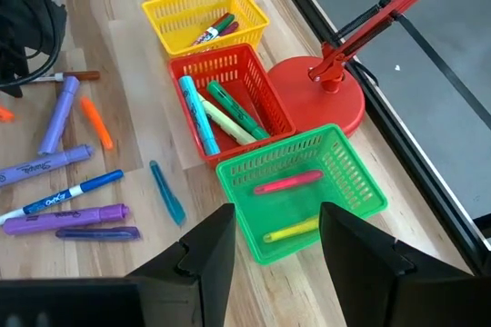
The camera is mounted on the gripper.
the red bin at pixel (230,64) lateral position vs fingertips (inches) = 1.7 left
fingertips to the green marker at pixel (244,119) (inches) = 11.2
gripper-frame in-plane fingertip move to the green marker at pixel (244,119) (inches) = 0.9 left; 1.0 down
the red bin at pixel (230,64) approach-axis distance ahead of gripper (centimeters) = 33.3
